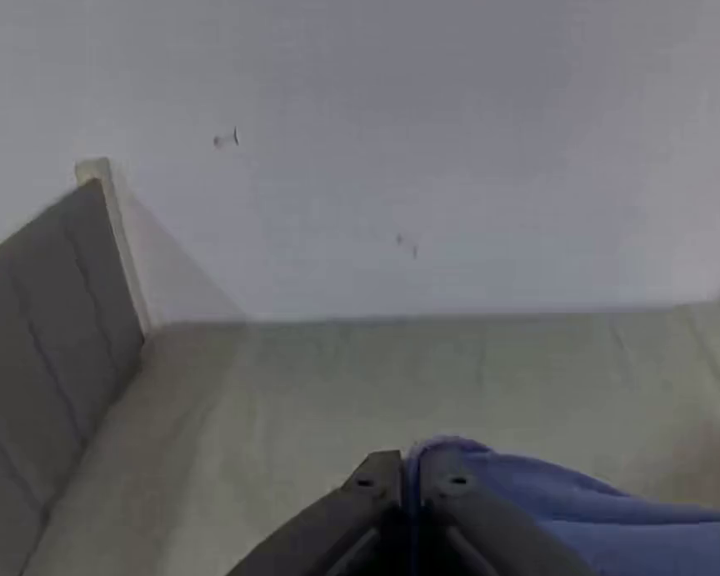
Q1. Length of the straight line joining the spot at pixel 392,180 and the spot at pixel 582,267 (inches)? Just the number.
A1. 17.6

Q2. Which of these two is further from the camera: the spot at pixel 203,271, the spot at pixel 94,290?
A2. spot at pixel 203,271

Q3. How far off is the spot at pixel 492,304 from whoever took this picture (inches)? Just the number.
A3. 38.7

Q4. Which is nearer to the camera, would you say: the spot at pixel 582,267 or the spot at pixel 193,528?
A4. spot at pixel 193,528

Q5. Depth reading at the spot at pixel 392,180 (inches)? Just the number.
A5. 33.7

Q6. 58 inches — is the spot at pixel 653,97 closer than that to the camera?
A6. yes

